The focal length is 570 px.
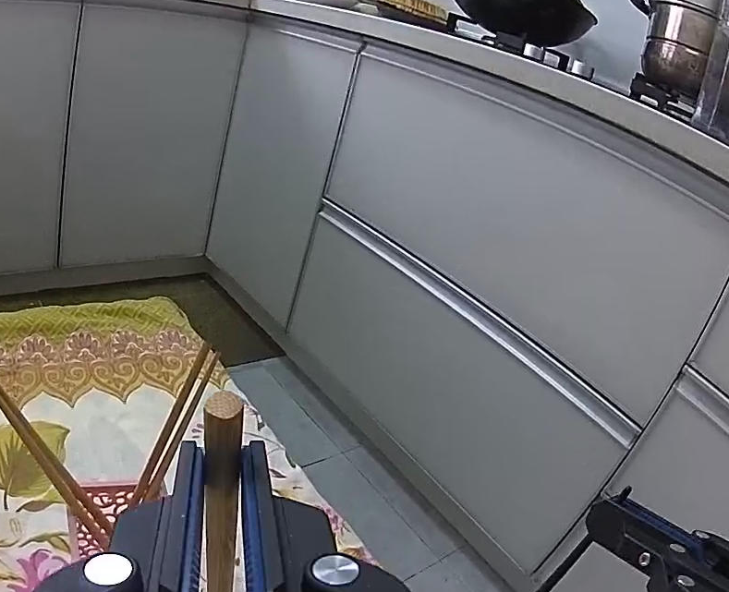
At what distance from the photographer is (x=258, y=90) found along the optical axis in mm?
1228

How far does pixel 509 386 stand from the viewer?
0.857 meters

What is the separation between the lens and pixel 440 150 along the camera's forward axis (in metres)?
0.904

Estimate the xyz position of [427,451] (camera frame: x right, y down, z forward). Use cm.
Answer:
(12.0, 27.3, 99.5)

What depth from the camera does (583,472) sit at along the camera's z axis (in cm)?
76.8

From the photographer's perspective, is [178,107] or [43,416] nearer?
[43,416]

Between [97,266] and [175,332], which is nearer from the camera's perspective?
[175,332]

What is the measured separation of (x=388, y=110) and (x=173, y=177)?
1.966 ft

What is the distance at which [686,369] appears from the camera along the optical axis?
2.138 feet

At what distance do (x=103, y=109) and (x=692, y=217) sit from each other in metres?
1.108

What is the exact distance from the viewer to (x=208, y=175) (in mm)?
1358

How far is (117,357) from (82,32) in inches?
29.24

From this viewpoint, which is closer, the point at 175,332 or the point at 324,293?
the point at 175,332

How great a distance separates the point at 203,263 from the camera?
1499 mm

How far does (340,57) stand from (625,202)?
60.6cm

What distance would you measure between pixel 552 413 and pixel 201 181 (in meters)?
0.986

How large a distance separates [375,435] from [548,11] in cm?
90.1

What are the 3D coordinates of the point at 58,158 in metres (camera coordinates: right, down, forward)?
(-0.638, -0.306, 1.067)

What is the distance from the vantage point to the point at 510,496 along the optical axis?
34.02 inches

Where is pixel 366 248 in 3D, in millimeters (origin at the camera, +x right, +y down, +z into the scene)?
(4, -86, 1055)

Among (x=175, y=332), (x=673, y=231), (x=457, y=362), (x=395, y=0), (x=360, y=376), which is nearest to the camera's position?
(x=673, y=231)

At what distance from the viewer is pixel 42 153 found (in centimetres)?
103.3

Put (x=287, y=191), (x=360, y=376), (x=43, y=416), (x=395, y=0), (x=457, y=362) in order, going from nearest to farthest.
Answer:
(x=43, y=416), (x=457, y=362), (x=360, y=376), (x=287, y=191), (x=395, y=0)
